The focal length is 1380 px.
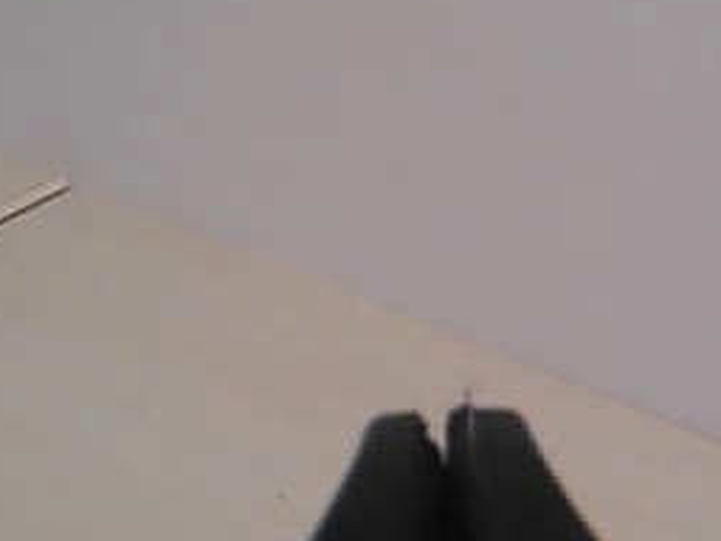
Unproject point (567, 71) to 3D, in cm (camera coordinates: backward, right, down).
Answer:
(-65.1, 9.9, -9.4)

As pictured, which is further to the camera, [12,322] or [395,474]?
[12,322]

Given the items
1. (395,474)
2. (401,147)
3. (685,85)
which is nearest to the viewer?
(395,474)

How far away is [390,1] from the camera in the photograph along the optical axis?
66.9 centimetres

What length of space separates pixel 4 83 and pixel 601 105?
0.337 meters

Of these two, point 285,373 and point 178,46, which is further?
point 178,46

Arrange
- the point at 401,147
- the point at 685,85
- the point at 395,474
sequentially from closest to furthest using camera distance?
the point at 395,474
the point at 685,85
the point at 401,147

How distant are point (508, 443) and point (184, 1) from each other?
62.8 cm

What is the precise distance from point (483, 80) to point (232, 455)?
218 millimetres

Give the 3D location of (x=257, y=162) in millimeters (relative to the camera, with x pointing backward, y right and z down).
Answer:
(-737, -55, -58)

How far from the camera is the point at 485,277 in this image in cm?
71.5

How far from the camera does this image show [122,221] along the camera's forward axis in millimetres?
770

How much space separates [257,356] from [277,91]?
14.0 centimetres

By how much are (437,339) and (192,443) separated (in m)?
0.189

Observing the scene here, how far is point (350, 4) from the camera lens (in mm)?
678

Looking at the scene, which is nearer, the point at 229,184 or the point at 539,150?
the point at 539,150

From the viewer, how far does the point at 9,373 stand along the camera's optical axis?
1.984ft

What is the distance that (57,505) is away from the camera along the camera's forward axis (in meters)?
0.530

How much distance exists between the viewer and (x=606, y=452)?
2.210ft

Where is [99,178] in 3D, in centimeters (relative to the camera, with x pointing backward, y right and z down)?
(-78.1, -14.5, -5.2)

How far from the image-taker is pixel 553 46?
0.649 meters

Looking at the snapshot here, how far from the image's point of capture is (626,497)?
25.20 inches

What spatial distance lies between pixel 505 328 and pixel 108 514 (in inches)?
10.31
